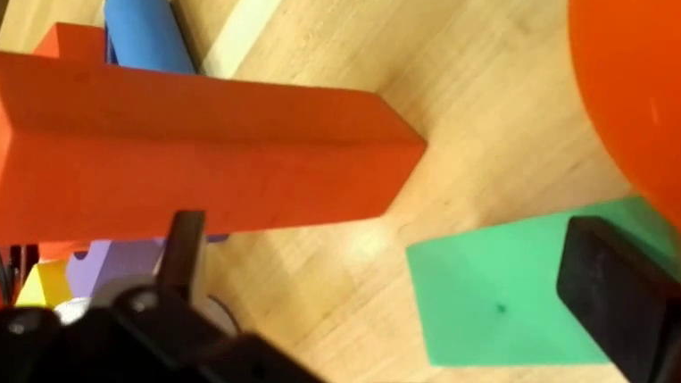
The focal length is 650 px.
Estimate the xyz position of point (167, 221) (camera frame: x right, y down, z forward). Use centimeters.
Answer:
(-4.9, 0.9, 18.2)

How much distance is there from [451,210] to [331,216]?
0.138 feet

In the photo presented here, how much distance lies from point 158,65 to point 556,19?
201 mm

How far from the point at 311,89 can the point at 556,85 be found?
79 millimetres

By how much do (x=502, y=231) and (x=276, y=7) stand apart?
0.165m

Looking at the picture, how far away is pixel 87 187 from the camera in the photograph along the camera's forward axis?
0.514 feet

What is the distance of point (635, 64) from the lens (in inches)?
7.02

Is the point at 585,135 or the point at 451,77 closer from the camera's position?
the point at 585,135

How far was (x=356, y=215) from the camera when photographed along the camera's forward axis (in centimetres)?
24.5

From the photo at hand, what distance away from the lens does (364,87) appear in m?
0.265

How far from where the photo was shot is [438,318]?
0.700 ft

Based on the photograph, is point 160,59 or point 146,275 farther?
point 146,275

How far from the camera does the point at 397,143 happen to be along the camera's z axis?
0.228 meters

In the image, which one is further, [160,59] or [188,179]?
[160,59]

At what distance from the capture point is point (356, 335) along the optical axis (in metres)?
0.274

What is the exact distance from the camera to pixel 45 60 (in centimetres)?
16.1

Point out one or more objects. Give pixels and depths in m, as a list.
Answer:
- tall red block [195, 154]: 0.169 m
- green arch block [489, 295]: 0.200 m

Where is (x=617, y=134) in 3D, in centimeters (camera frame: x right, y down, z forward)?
(7.2, -1.5, 18.0)
